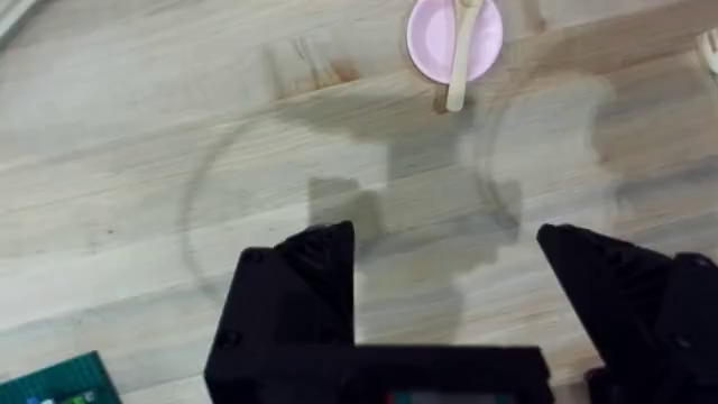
The depth of the surface at (x=535, y=226) is 373mm.
In camera coordinates, the surface at (x=669, y=191) has a depth of 370mm.
The distance between the camera and the surface at (x=213, y=52) comes out to 348mm.
Straight-line distance, the surface at (x=213, y=52) to the surface at (x=669, y=191): 422mm.
The range from the camera to the surface at (x=679, y=248) is 379mm.
